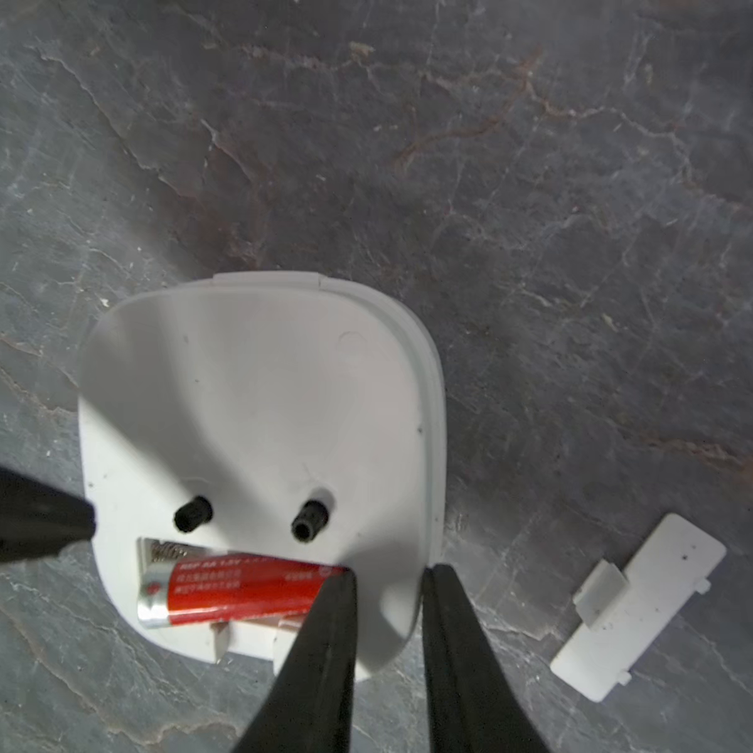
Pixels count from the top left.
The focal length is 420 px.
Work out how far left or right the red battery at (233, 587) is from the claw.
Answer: left 3.6 centimeters
